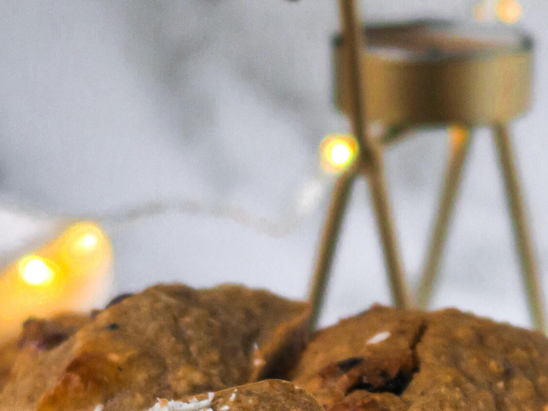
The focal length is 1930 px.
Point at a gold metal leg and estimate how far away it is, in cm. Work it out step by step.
Location: (520, 226)
Endpoints: (499, 123), (541, 330)
Apparent size = sqrt((541 - 499)**2 + (330 - 123)**2) = 211 px
Real size ~ 5.6 cm
Depth = focal length * real size / apparent size = 1930 * 5.6 / 211 = 51.2 cm
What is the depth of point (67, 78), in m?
0.57
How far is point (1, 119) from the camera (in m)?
0.57
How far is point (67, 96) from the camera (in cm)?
57.8
